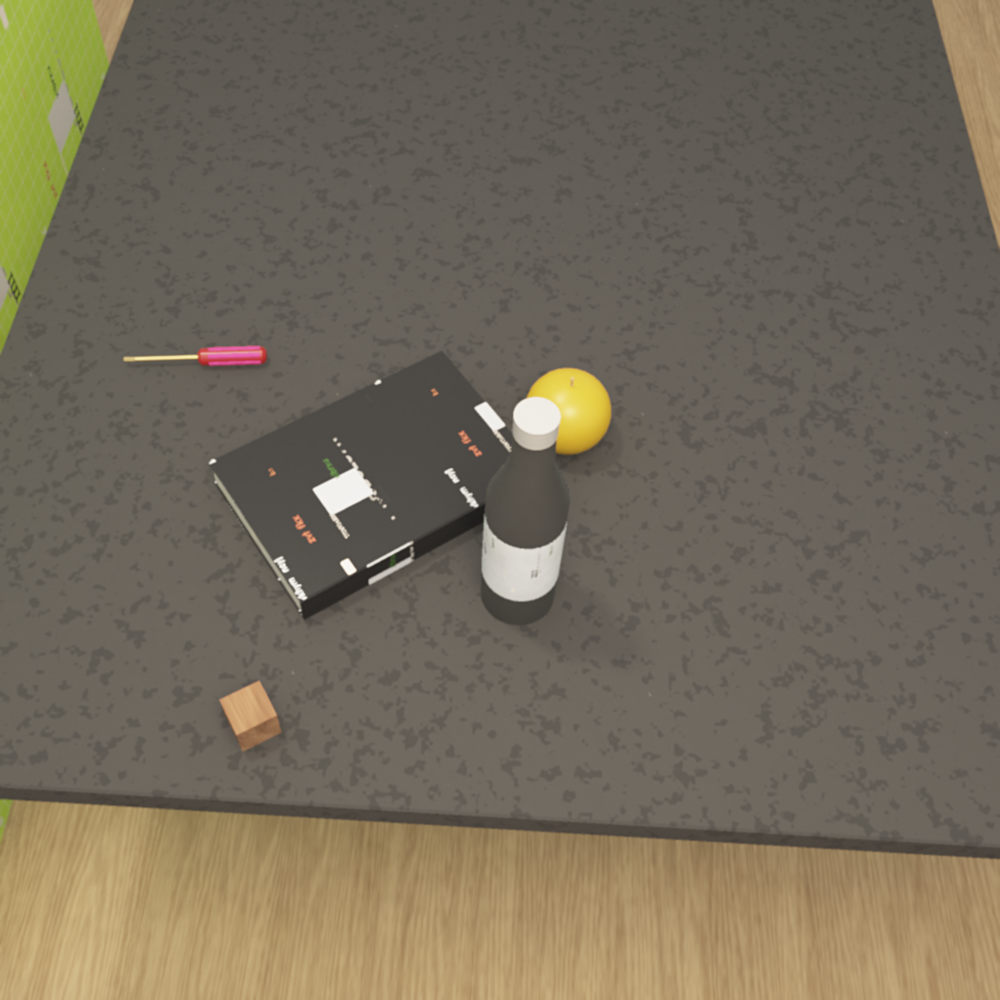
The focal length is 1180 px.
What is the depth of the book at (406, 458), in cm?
100.7
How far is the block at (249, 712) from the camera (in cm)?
87.4
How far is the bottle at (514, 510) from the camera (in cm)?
83.5
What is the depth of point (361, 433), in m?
0.996
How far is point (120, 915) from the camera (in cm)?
142.0
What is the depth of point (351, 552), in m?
0.930
